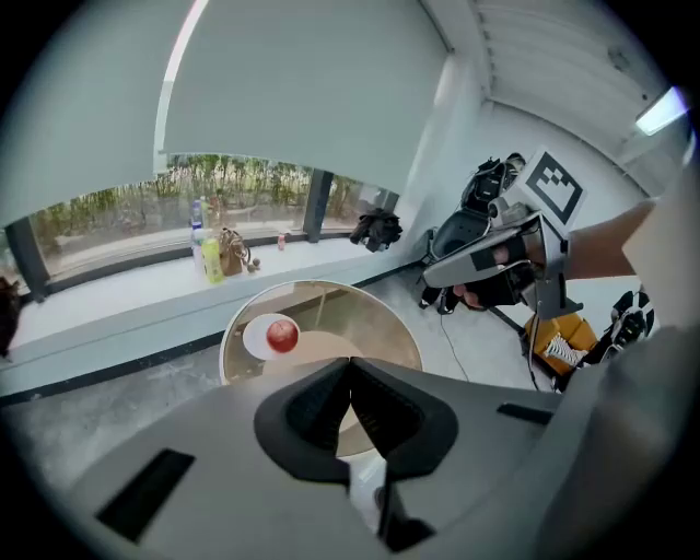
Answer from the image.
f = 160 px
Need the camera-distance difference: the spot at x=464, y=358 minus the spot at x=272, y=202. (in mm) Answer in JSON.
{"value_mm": 226}
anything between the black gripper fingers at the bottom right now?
No, the black fingers don't appear to be holding anything.
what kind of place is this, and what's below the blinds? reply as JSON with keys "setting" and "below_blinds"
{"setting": "indoor room", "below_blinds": "window with plants outside and a white ledge"}
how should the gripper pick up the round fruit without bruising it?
Close the jaws slowly around its middle and use only light force.
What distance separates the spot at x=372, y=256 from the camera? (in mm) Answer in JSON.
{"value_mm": 1364}
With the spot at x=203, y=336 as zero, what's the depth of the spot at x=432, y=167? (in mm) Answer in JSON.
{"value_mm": 632}
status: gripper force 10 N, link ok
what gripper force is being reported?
10 N
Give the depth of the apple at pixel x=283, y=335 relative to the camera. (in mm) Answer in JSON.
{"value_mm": 374}
